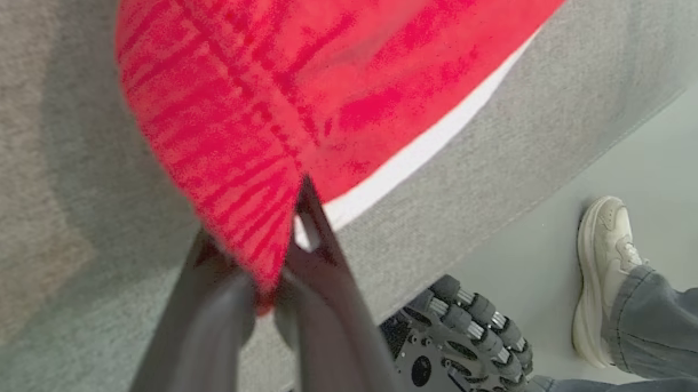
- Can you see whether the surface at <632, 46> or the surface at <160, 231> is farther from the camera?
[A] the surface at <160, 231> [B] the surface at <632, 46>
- [B] the surface at <632, 46>
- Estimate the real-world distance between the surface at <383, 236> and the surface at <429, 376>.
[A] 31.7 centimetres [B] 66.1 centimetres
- [A] 31.7 centimetres
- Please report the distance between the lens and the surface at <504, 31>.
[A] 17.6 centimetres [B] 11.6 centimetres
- [A] 17.6 centimetres
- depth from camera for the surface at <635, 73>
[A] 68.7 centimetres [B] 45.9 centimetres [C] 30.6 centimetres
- [C] 30.6 centimetres
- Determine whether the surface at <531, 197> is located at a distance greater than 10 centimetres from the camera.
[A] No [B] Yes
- [B] Yes
